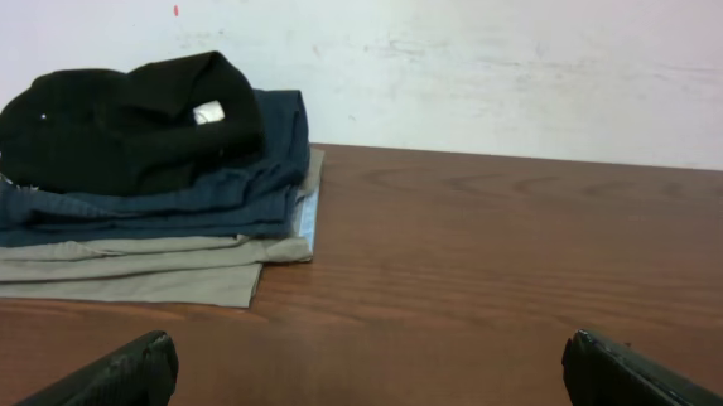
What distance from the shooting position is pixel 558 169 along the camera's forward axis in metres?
0.605

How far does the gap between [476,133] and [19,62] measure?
2.057 ft

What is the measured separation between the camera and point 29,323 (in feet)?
0.960

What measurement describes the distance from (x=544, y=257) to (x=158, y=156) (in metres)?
0.383

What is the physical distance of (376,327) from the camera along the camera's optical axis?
1.040ft

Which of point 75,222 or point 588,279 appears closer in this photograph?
point 75,222

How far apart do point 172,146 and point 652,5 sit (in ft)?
1.997

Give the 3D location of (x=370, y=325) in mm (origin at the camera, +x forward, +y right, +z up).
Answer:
(316, 7, -95)

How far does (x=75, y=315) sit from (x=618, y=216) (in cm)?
57.1

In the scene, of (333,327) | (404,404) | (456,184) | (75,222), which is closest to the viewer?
(404,404)

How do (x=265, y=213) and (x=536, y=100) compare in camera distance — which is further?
(x=536, y=100)

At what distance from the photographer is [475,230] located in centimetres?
44.6

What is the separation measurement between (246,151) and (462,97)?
0.321 meters

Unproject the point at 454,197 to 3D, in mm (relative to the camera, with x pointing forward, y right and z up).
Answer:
(504, 115, 7)

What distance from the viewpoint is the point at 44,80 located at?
1.364ft

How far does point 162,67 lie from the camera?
43.7 centimetres

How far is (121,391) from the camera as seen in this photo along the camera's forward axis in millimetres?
75

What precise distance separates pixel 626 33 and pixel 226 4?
0.526 meters

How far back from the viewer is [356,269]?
37.3 centimetres

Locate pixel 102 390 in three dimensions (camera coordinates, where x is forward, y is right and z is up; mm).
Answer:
(71, -44, -32)

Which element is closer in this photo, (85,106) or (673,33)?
(85,106)

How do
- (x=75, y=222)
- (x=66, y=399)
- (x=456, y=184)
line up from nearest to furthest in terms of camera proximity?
1. (x=66, y=399)
2. (x=75, y=222)
3. (x=456, y=184)

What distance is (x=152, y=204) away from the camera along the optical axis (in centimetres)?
34.7
